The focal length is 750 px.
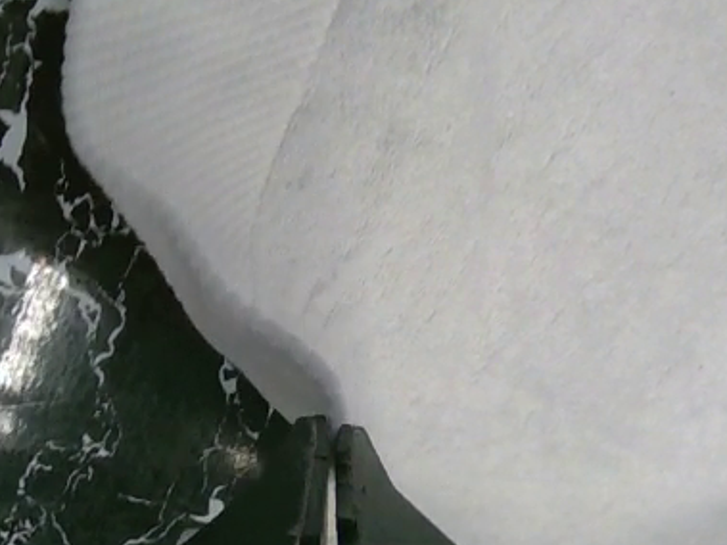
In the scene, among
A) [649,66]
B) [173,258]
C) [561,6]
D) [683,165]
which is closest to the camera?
[173,258]

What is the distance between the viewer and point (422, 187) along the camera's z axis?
0.902 feet

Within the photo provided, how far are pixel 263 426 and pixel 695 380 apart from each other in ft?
0.84

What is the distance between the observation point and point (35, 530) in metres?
0.25

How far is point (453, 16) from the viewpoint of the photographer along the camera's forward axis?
25.8 cm

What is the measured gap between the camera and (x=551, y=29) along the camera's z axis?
0.28 m

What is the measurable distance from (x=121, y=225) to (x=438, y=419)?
15.9cm

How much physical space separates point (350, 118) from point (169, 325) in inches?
3.59

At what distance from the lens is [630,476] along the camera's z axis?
0.41 metres

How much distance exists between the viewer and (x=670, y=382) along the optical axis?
1.316 ft

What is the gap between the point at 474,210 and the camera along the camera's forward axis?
0.29 meters

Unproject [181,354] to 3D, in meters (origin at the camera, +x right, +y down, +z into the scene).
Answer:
(-0.062, 0.028, 0.253)

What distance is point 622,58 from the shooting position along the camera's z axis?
11.87 inches

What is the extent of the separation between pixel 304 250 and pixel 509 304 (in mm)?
102

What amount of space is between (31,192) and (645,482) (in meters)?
0.36

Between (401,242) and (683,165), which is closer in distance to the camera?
(401,242)

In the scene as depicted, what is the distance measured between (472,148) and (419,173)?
2.4 centimetres

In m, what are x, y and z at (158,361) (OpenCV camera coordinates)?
(-0.069, 0.030, 0.250)

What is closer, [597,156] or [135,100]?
[135,100]

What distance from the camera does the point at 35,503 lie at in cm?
24.5

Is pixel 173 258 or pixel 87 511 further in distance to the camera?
pixel 87 511

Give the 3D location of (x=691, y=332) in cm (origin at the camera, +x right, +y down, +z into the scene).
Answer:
(17.2, 3.2, 39.4)

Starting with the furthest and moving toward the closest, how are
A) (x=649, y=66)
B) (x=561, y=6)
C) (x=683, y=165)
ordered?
(x=683, y=165)
(x=649, y=66)
(x=561, y=6)
